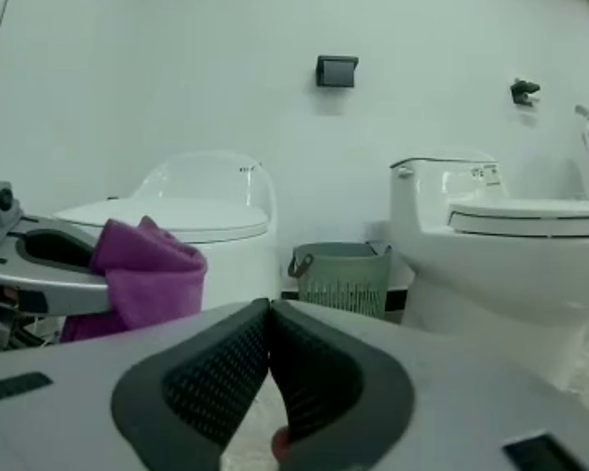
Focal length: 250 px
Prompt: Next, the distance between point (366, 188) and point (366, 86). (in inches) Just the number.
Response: 19.1

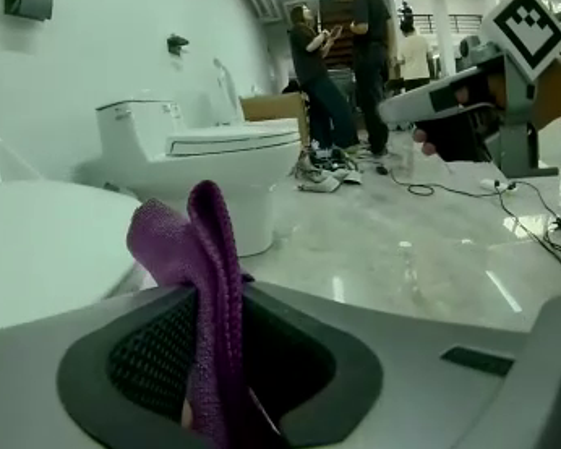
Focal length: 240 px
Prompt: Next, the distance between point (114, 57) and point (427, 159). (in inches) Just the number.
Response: 96.9

